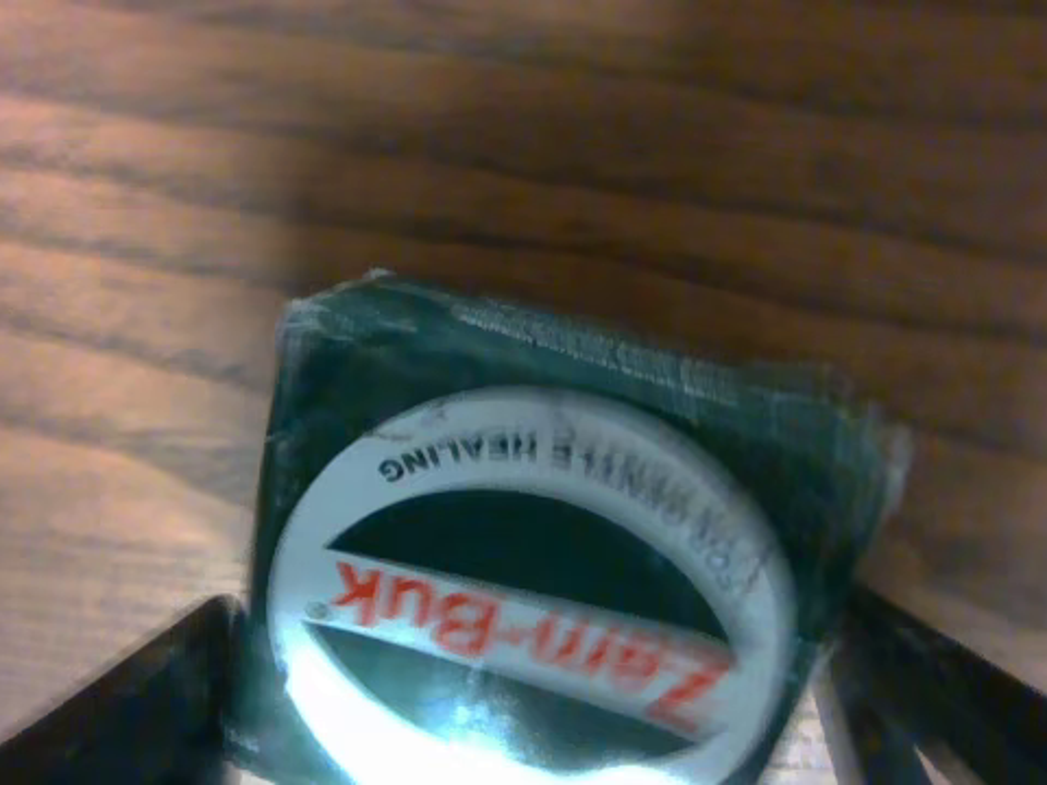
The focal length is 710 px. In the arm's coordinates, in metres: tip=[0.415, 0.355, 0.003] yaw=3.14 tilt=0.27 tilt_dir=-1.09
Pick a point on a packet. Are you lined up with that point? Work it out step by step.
Packet: at (574, 509)
Spot straight below the gripper: (511, 648)
Offset right in the image ≈ 0.009 m
Offset up in the image ≈ 0.026 m
Image right, in the arm's axes = (cos(yaw), sin(yaw)) = (cos(3.14), sin(3.14)) = (-1.000, 0.002)
Image up, in the arm's axes = (-sin(yaw), cos(yaw)) = (-0.002, -1.000)
Move = offset right × image right + offset up × image up = 0.009 × (-1.000, 0.002) + 0.026 × (-0.002, -1.000) = (-0.009, -0.026) m
New position = tip + move = (0.415, 0.355) + (-0.009, -0.026) = (0.406, 0.329) m
Distance to move = √((-0.009)² + (-0.026)²) = 0.028 m
Lined up (within 0.02 m)? 0.028 ≥ 0.02, so no
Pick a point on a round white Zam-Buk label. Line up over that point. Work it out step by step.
Round white Zam-Buk label: at (531, 581)
Spot straight below the gripper: (511, 648)
Offset right in the image ≈ 0.005 m
Offset up in the image ≈ 0.019 m
Image right, in the arm's axes = (cos(yaw), sin(yaw)) = (cos(3.14), sin(3.14)) = (-1.000, 0.002)
Image up, in the arm's axes = (-sin(yaw), cos(yaw)) = (-0.002, -1.000)
Move = offset right × image right + offset up × image up = 0.005 × (-1.000, 0.002) + 0.019 × (-0.002, -1.000) = (-0.005, -0.019) m
New position = tip + move = (0.415, 0.355) + (-0.005, -0.019) = (0.410, 0.336) m
Distance to move = √((-0.005)² + (-0.019)²) = 0.01965 m
Lined up already (within 0.02 m)? 0.01965 < 0.02, so yes
